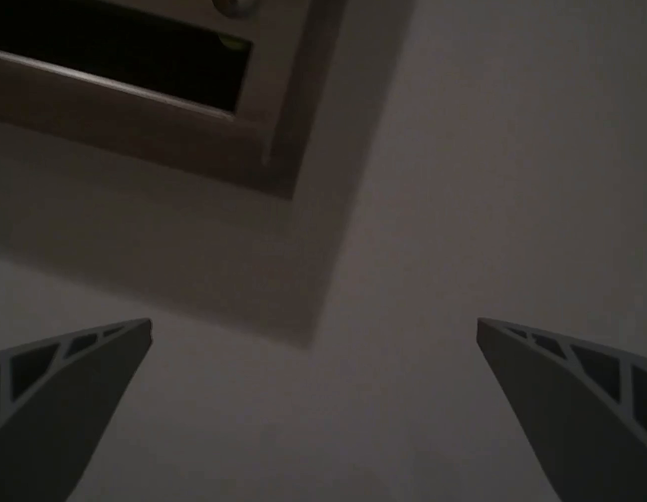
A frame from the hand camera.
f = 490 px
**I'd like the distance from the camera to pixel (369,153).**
Depth: 11.1 inches.

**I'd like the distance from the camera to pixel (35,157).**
Depth: 10.4 inches.

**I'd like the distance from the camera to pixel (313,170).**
Depth: 11.0 inches.

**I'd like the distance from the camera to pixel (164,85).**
Depth: 8.4 inches.

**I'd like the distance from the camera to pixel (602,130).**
Depth: 11.4 inches.

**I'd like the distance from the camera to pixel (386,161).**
Depth: 11.1 inches.

